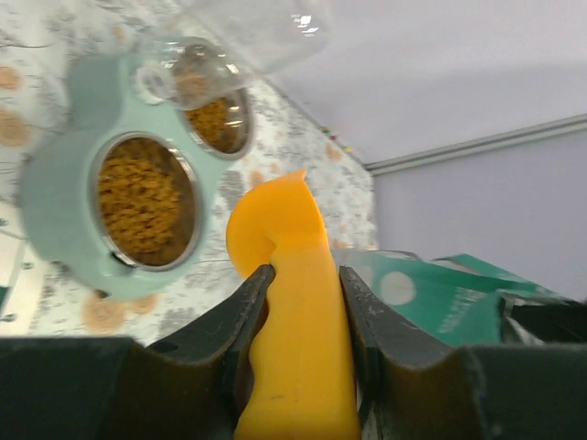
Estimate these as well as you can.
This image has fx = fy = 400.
<question>What depth does the camera see the spot at pixel (350, 147) at? Round it.</question>
<answer>around 96 cm</answer>
<question>Okay, the spot at pixel (270, 133) versus the spot at pixel (323, 281): which one's closer to the camera?</question>
<answer>the spot at pixel (323, 281)</answer>
<question>I need to know if the spot at pixel (54, 49) is closer than 22 cm to the camera. True or false?</question>
<answer>false</answer>
<question>Where along the depth axis is the spot at pixel (170, 312), counting from the camera? Round it.</question>
<answer>around 40 cm</answer>
